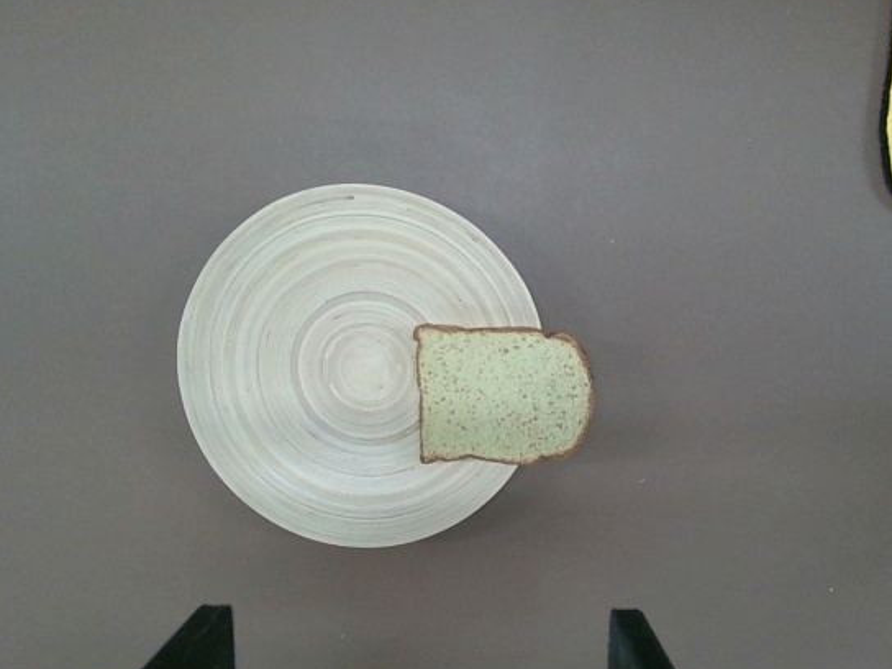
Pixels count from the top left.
> Sideways, where's the plate at 328,364 compared to the fingertips? Answer in a sentence.
With respect to the gripper tips, the lateral displacement of the plate at 328,364 is 10.7 centimetres to the left.
> How much reach is still needed along the approach axis to get level with the plate at 328,364? Answer in a sentence.
Measured along the approach axis, the fingertips are short of the plate at 328,364 by 38.7 centimetres.
> In the image seen by the wrist camera, must the arm shift upward or downward to aim at the plate at 328,364? Answer in a sentence.
Going by the hand-eye camera, the hand must shift toward the plate at 328,364 up.
